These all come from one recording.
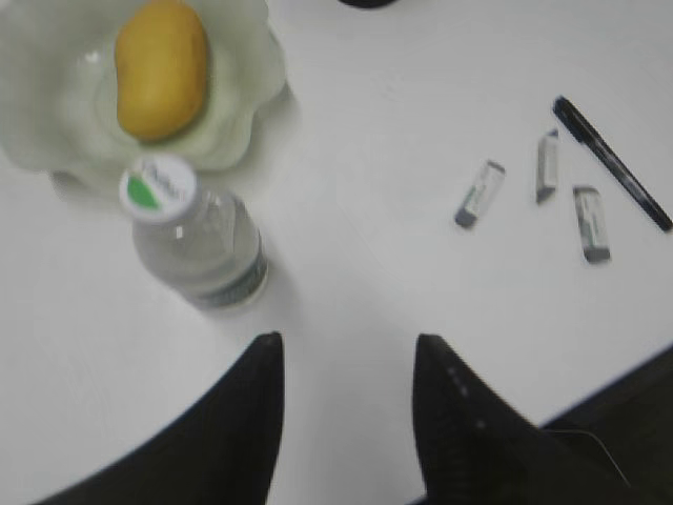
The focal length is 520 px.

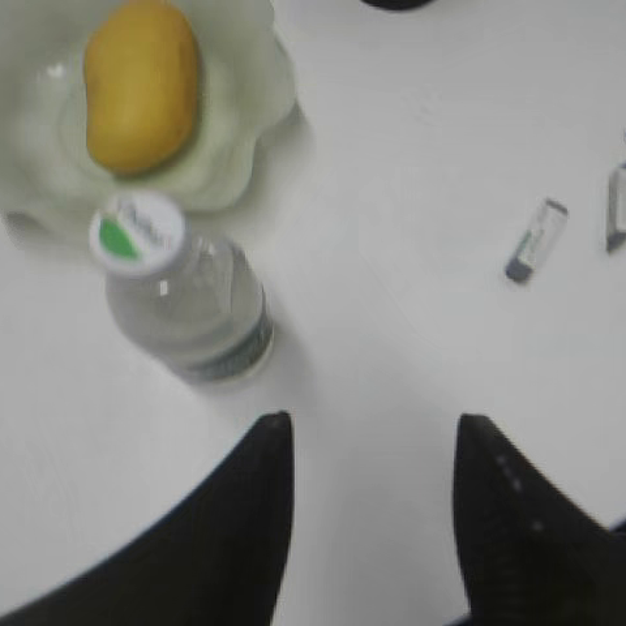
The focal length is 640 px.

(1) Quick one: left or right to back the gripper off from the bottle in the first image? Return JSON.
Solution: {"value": "right"}
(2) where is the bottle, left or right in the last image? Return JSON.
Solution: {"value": "left"}
